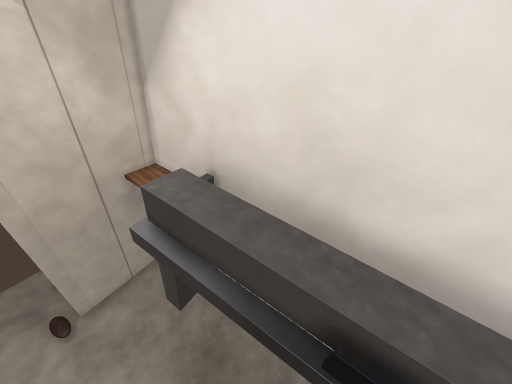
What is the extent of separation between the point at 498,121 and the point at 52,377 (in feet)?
7.469

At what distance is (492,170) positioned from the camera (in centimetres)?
53.2

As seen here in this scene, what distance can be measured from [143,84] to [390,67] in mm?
1167

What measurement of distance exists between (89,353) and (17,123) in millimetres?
1385

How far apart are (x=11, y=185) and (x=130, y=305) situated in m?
1.118

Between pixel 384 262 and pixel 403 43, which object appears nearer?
pixel 403 43

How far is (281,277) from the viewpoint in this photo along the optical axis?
0.435 m

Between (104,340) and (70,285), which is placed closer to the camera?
(70,285)

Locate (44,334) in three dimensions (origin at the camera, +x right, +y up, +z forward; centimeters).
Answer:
(-138.6, -93.3, 129.4)

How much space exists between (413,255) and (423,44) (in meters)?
0.678

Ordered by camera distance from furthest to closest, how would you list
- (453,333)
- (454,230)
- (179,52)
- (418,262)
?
(179,52) → (418,262) → (454,230) → (453,333)

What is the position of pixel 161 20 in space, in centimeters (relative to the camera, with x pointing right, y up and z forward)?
(-41.0, 74.4, 85.8)

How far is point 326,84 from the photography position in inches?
25.32

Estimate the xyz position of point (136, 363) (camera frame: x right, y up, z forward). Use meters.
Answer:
(-0.756, -1.085, 1.250)

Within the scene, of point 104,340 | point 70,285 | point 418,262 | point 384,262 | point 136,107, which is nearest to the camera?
point 418,262

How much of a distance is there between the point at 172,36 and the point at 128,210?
3.552 ft

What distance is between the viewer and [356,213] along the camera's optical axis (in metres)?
0.785

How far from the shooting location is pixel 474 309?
0.714 metres

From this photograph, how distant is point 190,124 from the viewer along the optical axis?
104.6cm

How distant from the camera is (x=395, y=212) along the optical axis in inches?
27.85

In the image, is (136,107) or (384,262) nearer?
(384,262)

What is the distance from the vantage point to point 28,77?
0.747 meters

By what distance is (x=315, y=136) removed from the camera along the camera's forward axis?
2.412 ft
